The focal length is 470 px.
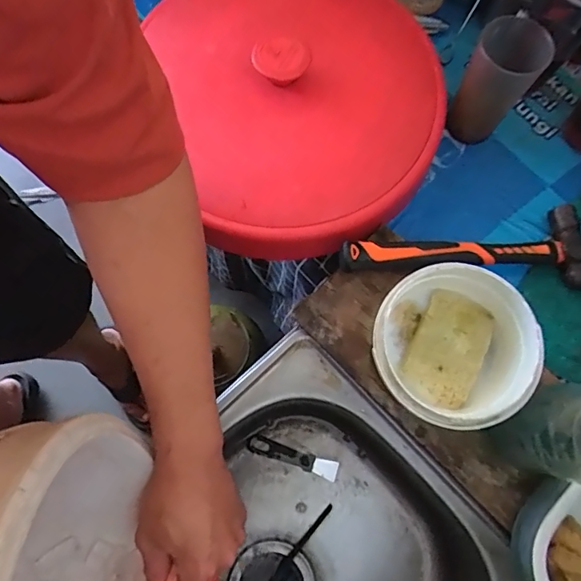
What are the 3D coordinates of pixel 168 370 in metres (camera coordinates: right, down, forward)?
(-0.093, 0.061, 0.361)

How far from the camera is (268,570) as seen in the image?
1.944 ft

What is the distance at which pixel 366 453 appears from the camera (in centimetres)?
62.8

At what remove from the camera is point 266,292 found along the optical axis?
112.4 centimetres

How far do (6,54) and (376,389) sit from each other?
418mm

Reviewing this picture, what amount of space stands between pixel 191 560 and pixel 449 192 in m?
0.486

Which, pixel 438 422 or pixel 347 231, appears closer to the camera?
pixel 438 422

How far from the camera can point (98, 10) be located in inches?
8.81

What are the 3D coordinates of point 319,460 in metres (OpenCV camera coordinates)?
(0.039, 0.227, 0.630)

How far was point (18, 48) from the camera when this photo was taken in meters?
0.211

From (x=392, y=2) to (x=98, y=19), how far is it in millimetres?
487

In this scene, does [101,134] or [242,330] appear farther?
[242,330]

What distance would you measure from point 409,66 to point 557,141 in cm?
22.0

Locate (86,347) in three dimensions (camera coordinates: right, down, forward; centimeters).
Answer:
(-44.7, 12.6, 103.8)

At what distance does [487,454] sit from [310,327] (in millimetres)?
221

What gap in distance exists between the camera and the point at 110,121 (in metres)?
0.277

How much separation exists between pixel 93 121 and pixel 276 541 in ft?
1.791

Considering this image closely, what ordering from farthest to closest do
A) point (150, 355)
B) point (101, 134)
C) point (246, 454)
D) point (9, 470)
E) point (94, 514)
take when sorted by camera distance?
point (246, 454)
point (94, 514)
point (150, 355)
point (101, 134)
point (9, 470)

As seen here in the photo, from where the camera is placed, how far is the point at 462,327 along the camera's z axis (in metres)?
0.442

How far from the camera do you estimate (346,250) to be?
0.498 meters

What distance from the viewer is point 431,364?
0.426 meters

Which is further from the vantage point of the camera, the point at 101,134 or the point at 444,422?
the point at 444,422

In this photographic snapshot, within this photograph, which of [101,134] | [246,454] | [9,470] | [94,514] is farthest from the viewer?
[246,454]
